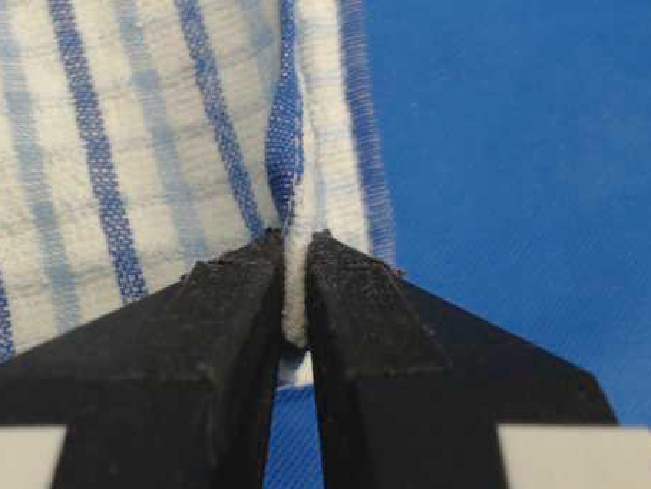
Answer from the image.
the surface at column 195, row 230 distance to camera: 0.185 m.
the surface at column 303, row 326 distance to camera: 0.145 m.
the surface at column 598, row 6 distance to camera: 0.222 m.
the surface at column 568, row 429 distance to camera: 0.076 m.
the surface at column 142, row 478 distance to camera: 0.073 m.
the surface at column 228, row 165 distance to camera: 0.188 m.
